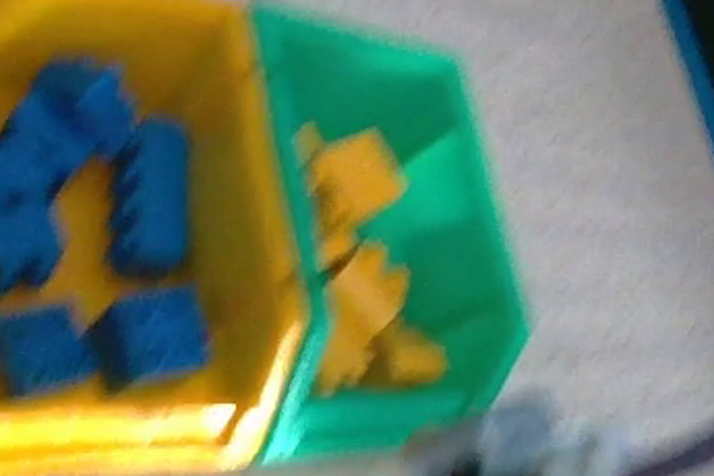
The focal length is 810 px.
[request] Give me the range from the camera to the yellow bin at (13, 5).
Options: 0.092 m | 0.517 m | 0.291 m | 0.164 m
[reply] 0.291 m
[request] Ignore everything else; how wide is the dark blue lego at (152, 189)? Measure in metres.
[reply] 0.030 m.
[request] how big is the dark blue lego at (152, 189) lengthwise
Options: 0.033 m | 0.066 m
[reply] 0.066 m
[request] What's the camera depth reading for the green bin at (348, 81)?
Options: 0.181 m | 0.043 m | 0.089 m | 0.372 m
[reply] 0.372 m
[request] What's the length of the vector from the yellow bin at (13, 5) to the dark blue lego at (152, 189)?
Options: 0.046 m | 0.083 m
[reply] 0.083 m
